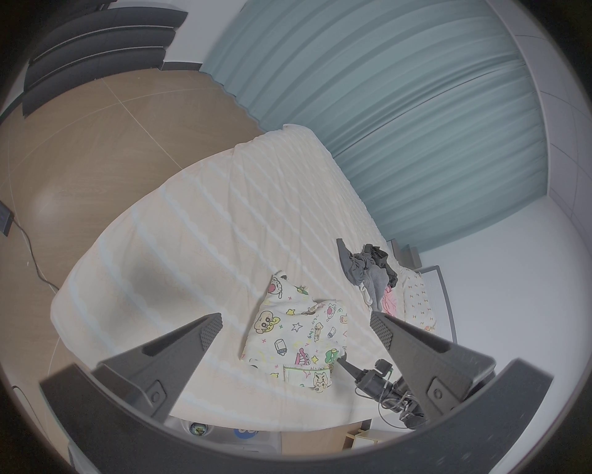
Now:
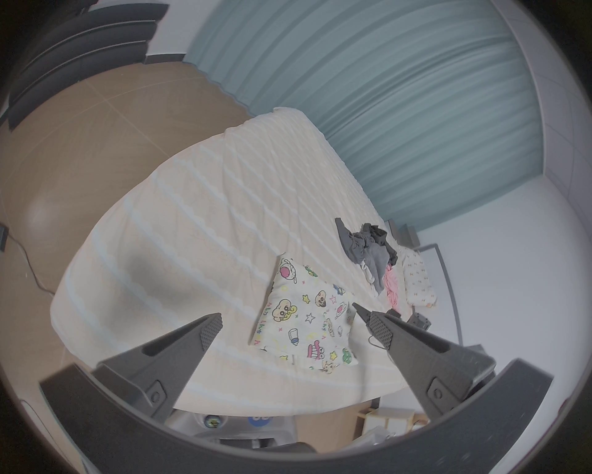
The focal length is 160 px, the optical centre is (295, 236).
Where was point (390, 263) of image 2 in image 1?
[390, 285]
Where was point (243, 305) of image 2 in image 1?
[239, 323]
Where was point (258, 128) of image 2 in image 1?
[266, 146]
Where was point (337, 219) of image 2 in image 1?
[338, 240]
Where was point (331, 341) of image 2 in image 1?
[323, 362]
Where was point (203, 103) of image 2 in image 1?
[216, 115]
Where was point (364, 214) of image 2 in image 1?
[367, 235]
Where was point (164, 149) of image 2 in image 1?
[174, 157]
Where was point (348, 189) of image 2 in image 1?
[352, 209]
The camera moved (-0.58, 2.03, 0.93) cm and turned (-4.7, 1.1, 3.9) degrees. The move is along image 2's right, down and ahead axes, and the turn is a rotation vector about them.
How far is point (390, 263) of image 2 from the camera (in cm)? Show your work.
Match in image 1: (390, 285)
Lens distortion: too large to triangulate
Depth ≈ 93.0 cm
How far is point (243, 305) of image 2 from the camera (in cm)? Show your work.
Match in image 1: (239, 323)
Lens distortion: too large to triangulate
Depth ≈ 27.1 cm
